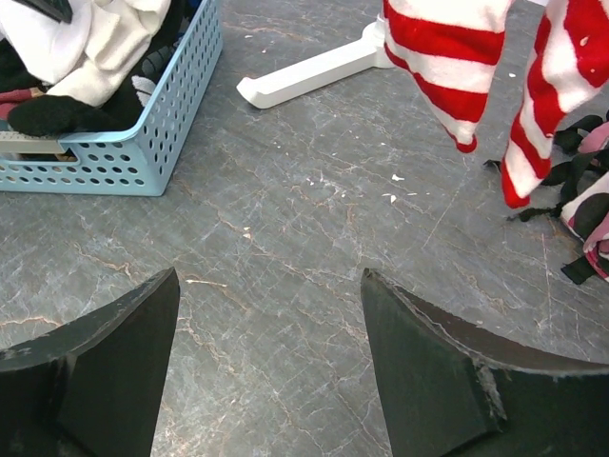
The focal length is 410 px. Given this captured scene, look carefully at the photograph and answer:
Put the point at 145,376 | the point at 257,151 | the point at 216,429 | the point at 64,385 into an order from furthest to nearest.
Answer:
the point at 257,151 > the point at 216,429 > the point at 145,376 > the point at 64,385

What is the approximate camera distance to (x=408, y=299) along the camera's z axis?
0.112 meters

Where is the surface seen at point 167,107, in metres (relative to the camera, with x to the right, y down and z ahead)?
(-0.125, -0.111, 0.366)

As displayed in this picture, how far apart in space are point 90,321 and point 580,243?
348mm

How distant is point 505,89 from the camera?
444 millimetres

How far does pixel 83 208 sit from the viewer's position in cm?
37.2

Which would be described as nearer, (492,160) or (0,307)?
(0,307)

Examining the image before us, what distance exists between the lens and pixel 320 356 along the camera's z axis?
280 mm

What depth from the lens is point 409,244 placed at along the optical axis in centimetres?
33.2

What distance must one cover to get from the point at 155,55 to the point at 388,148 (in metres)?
0.236

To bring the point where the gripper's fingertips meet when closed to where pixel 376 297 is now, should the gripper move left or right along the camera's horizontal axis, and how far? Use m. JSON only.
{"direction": "right", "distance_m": 0.035}

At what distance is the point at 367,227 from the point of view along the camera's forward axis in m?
0.343

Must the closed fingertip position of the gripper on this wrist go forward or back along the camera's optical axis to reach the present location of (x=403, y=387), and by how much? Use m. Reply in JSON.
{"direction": "back", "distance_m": 0.046}

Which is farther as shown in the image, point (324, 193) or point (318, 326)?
point (324, 193)

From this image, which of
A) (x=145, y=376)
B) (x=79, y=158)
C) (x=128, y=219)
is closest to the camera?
(x=145, y=376)

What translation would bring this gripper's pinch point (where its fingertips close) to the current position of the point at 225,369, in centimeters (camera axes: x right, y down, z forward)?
(-4.1, 7.9, 12.6)

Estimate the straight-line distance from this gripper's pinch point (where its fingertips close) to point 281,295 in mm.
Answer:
163

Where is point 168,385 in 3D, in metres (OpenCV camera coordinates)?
(-0.092, 0.106, 0.271)

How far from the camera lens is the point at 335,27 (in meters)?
0.545

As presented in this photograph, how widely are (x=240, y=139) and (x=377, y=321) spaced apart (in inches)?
12.94

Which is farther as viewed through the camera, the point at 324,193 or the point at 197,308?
the point at 324,193

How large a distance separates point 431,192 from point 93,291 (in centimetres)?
29.3

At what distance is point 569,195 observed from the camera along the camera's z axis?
34.7cm

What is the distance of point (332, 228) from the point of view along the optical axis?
0.344 metres

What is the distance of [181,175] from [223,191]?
1.97 inches

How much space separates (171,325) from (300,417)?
0.156 meters

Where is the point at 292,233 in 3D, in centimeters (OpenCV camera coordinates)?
(-1.1, 0.4, 34.3)
